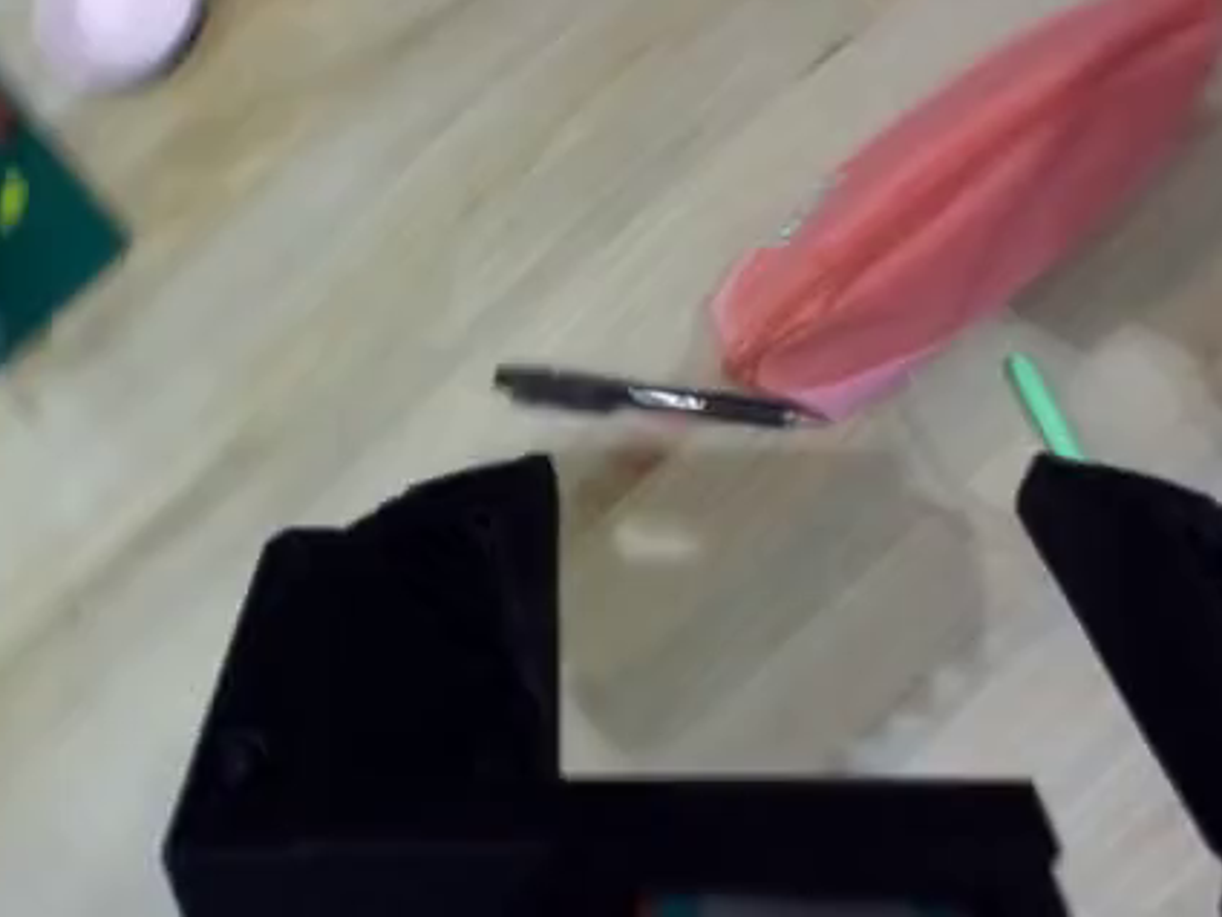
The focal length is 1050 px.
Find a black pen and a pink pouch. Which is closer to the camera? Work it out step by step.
Black pen: pixel (580, 393), depth ≈ 46.4 cm
Pink pouch: pixel (972, 194), depth ≈ 38.1 cm
Comparison: 38.1 < 46.4
Answer: pink pouch
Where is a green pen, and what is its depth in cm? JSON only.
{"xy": [1024, 370], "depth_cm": 44.5}
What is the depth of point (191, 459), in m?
0.48
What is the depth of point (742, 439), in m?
0.46
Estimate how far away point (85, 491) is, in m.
0.49
